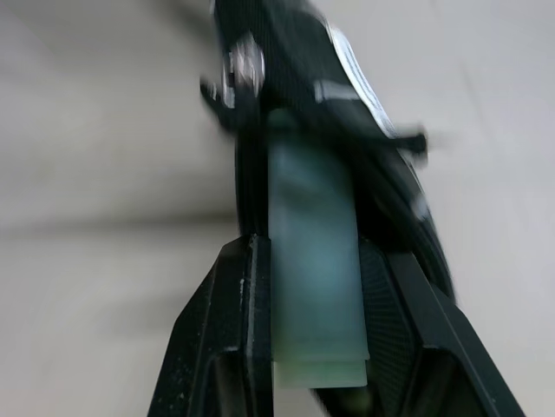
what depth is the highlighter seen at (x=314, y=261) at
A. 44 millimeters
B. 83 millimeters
B
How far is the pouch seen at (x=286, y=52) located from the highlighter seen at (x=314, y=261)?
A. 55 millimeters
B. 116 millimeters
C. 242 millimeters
A
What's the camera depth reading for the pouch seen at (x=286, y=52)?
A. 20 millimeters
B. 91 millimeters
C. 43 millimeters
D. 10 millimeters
B
